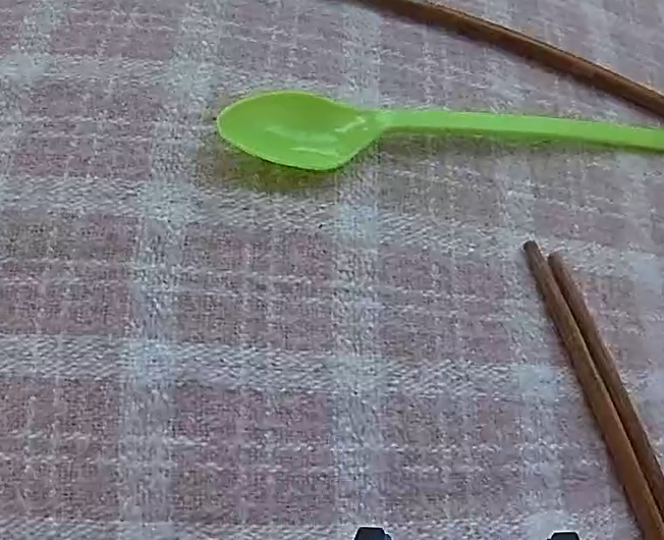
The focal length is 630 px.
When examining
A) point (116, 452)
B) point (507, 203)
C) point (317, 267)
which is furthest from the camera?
point (507, 203)

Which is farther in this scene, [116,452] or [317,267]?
[317,267]

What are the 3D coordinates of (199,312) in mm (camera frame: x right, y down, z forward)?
(-31, 9, 144)

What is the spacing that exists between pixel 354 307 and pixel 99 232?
0.066m

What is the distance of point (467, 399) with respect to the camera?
0.153 metres

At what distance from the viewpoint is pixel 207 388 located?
0.137m

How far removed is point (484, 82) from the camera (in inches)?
7.73

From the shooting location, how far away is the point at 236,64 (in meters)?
0.173

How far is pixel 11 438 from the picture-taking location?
0.401ft

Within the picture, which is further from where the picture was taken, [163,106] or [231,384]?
[163,106]

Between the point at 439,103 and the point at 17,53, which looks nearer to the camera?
the point at 17,53

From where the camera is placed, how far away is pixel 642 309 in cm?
17.9

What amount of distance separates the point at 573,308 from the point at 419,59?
3.61 inches

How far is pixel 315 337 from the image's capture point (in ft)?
0.488

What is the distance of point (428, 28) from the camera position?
199 millimetres

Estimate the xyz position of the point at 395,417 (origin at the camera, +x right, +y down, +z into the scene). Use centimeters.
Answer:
(1.5, 3.5, 14.6)

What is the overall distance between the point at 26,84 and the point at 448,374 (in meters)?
0.140

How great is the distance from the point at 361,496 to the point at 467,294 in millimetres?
61

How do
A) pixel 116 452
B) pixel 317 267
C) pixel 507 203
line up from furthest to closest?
pixel 507 203, pixel 317 267, pixel 116 452

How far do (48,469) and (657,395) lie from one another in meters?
0.168

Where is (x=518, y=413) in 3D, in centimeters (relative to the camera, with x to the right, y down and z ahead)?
(4.8, 3.7, 15.5)

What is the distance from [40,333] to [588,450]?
0.143m

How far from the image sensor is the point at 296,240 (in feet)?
0.516
